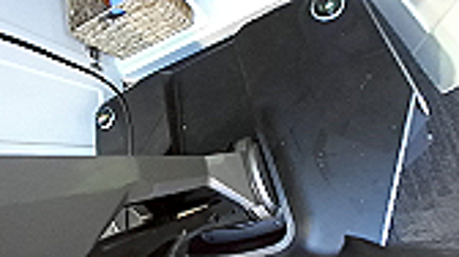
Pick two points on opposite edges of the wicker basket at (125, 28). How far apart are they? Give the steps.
True span ≈ 31.0 cm
Edges: (72, 28), (184, 28)
Span in the image = 184 - 72 = 112 px
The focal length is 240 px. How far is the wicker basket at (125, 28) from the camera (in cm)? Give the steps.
Distance = focal length * true span / span in the image = 240 * 31.0 / 112 = 66.4 cm
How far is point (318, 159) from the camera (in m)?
0.372
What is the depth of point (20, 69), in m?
0.552
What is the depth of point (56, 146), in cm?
58.9
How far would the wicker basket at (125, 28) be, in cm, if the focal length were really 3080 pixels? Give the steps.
Distance = focal length * true span / span in the image = 3080 * 31.0 / 112 = 852.5 cm
